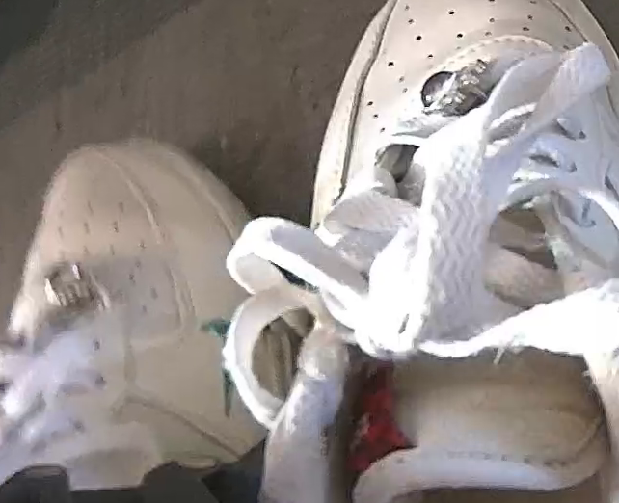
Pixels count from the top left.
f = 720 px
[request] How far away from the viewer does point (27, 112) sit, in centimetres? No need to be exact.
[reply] 44 cm
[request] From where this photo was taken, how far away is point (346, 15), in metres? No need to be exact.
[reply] 0.31 m
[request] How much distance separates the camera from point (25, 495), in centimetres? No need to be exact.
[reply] 9 cm
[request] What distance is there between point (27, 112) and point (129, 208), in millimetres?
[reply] 231 mm
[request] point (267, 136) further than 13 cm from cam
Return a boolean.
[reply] true
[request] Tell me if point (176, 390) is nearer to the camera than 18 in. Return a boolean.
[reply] true
